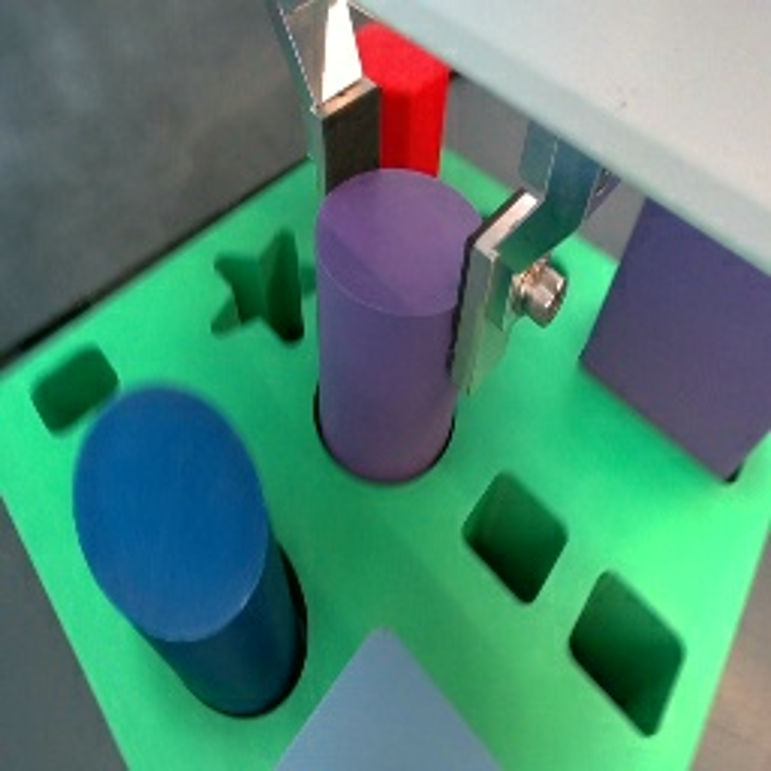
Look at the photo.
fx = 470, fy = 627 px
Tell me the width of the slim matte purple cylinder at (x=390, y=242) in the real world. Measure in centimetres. 3.7 cm
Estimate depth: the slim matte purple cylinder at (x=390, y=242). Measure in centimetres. 13.8 cm
